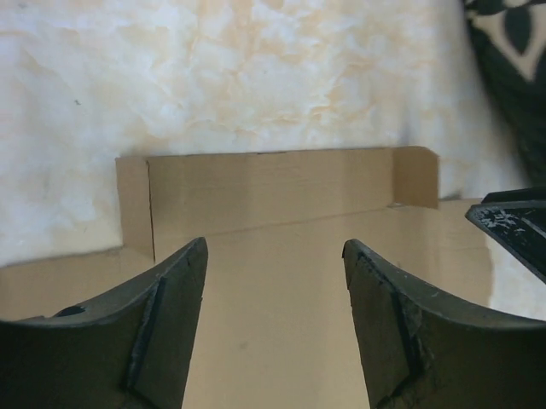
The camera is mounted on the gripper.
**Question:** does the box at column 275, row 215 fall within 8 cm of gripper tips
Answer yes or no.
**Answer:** no

